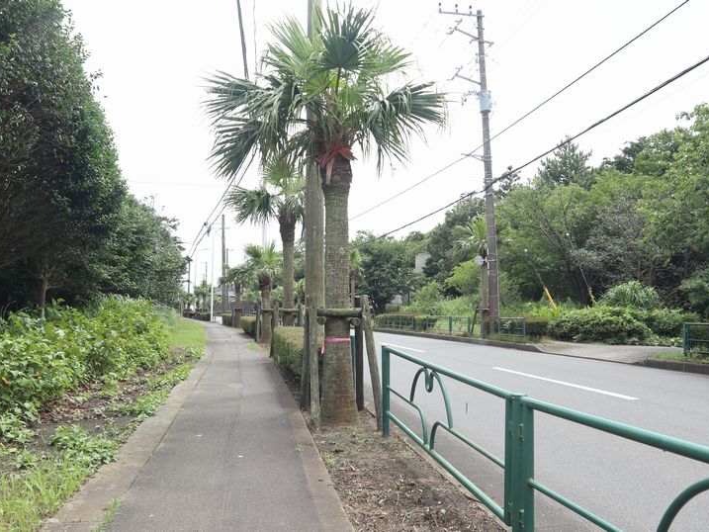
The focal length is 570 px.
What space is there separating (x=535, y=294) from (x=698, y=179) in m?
18.2

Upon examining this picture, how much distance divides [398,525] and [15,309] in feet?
50.6

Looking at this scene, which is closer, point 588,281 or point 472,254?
point 588,281

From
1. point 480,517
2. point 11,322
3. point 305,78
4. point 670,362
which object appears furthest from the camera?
point 670,362

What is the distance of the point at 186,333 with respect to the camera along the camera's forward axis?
27127mm

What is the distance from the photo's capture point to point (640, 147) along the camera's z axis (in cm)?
4263

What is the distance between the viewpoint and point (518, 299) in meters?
32.7

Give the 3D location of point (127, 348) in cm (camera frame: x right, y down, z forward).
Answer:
(-456, 166, 1133)

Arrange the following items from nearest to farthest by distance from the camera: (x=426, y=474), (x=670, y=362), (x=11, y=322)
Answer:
(x=426, y=474)
(x=11, y=322)
(x=670, y=362)

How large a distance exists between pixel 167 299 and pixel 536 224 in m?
21.5

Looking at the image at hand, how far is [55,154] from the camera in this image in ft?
31.7

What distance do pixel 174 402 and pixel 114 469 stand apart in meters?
3.17

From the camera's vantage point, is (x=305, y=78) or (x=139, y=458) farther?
(x=305, y=78)

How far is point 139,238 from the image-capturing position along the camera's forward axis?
19312 millimetres

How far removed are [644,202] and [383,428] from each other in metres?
20.2

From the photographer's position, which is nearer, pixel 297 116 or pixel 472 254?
pixel 297 116

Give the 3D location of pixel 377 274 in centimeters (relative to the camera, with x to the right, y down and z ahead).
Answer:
(188, 70, 4755)

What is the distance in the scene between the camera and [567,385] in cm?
989

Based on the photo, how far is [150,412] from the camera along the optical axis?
6993 mm

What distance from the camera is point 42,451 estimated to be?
5.14 meters

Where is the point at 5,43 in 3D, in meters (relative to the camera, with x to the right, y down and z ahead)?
(-4.58, -2.92, 7.37)

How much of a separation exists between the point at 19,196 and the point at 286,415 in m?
7.02

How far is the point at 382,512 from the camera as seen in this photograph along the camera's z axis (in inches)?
156
